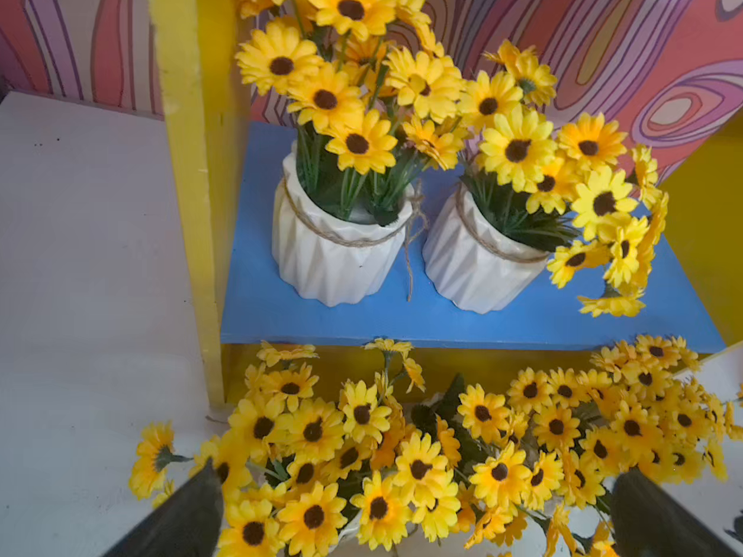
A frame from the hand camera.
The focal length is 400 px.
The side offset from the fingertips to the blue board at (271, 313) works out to 9.6 centimeters to the left.
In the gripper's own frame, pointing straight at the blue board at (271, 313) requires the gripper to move down.
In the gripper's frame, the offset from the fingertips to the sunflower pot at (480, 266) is 4.8 centimeters to the right, 4.1 centimeters down and 19.3 centimeters forward.
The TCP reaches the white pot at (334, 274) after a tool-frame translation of 5.0 centimeters to the left, 3.0 centimeters down and 16.2 centimeters forward.
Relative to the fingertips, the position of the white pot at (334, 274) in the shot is higher.
